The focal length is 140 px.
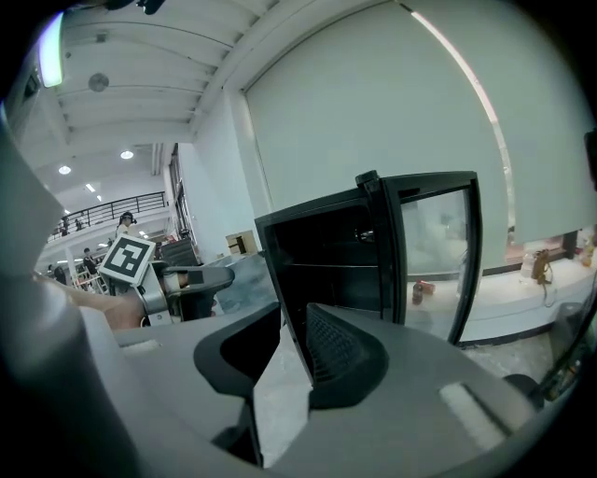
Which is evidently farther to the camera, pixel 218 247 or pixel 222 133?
pixel 218 247

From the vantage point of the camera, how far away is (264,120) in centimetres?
105.6

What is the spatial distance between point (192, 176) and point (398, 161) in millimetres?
2708

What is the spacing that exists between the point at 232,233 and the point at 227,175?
0.620 meters

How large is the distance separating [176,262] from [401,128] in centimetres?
268.7

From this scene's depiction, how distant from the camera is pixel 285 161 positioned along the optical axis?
105.4 cm

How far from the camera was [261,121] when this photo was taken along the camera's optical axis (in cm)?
107.8

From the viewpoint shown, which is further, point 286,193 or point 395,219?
point 286,193

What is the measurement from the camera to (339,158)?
0.813 m

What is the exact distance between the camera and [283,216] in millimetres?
359

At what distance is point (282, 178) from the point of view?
1128 mm

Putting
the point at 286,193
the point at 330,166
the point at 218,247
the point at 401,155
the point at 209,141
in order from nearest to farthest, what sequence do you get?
the point at 401,155
the point at 330,166
the point at 286,193
the point at 209,141
the point at 218,247

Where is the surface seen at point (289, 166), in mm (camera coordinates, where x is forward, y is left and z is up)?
(1051, 67, 560)

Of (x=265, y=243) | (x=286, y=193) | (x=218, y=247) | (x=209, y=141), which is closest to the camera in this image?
(x=265, y=243)

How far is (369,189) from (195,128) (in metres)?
2.589

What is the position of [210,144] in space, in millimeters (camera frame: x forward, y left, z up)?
(1342, 1048, 1107)

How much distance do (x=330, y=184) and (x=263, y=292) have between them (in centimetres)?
100.0

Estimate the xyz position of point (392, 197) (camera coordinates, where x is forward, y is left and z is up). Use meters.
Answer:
(0.166, -0.127, 0.053)

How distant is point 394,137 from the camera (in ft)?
1.926

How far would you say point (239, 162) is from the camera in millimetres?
1098

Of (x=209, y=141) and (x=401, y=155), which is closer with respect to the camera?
(x=401, y=155)

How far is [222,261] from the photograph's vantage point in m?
1.256

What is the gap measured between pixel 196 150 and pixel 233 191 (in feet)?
4.250
